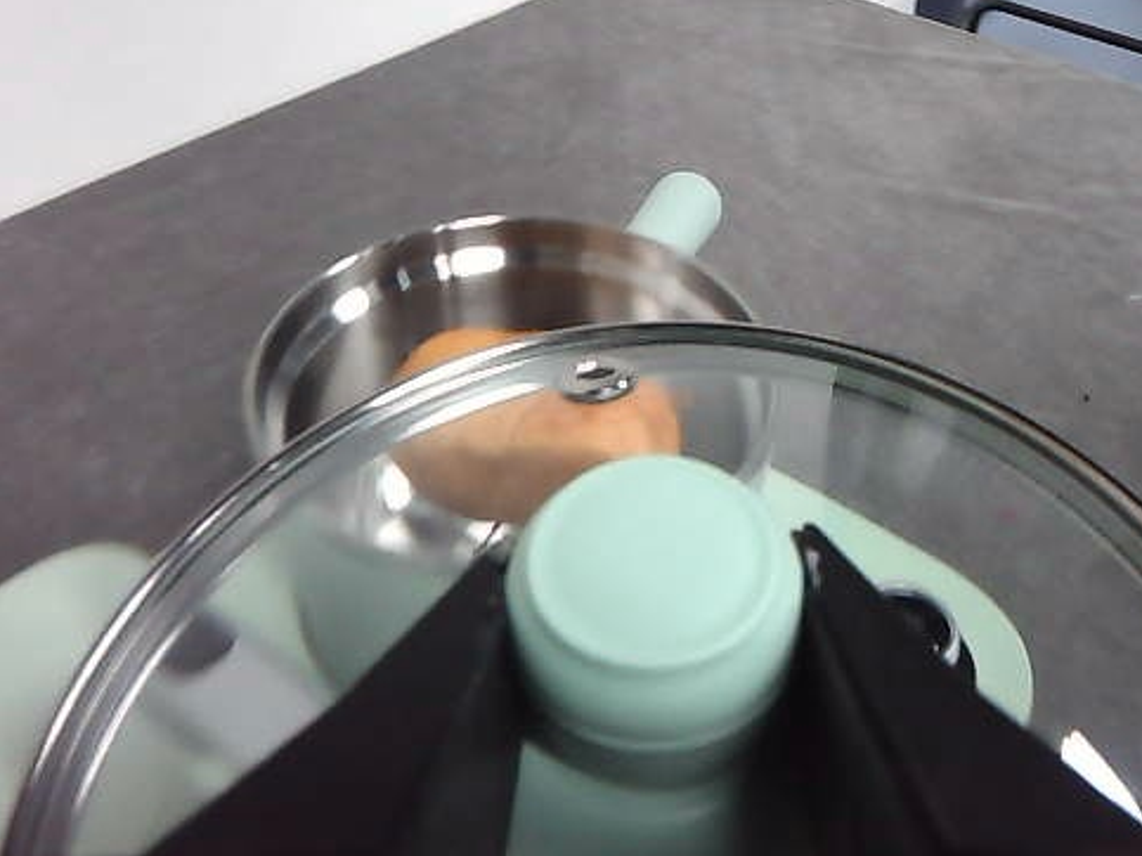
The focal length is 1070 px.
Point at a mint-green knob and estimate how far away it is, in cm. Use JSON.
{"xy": [656, 575], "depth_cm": 10.6}
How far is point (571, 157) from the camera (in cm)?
69.6
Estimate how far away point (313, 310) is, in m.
0.342
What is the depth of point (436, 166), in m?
0.678
